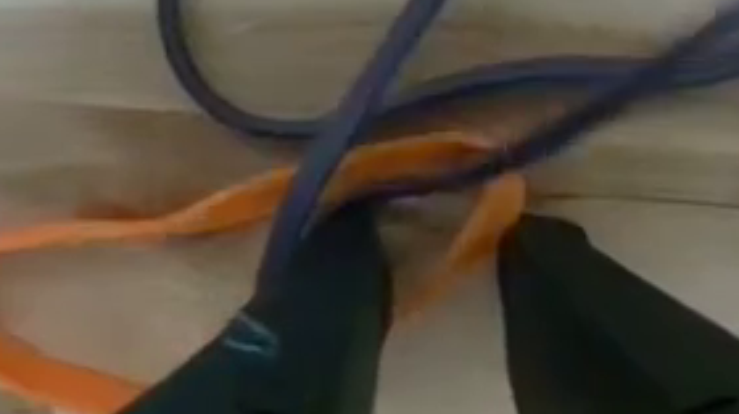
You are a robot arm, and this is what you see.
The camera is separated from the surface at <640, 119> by 0.10 m.
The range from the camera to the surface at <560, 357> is 0.08 m.
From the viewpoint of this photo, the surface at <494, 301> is 0.11 m away.
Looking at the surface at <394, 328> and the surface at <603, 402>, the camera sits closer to the surface at <603, 402>.
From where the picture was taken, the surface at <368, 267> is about 0.09 m away.
